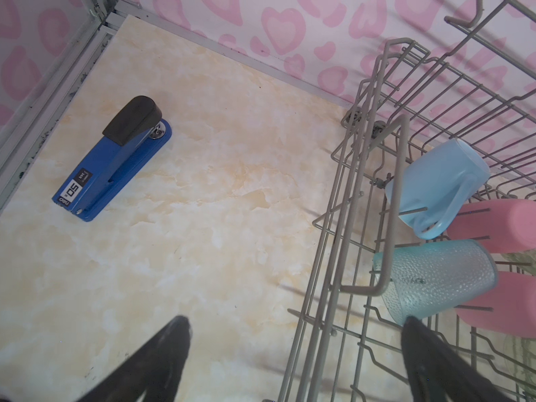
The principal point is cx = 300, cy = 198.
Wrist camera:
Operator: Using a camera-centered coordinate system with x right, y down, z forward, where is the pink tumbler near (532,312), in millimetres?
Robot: [268, 115, 250]
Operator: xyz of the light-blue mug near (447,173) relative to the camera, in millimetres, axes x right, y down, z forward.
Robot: [187, -31, 270]
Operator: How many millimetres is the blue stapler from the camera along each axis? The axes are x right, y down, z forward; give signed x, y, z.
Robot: [-181, -76, 262]
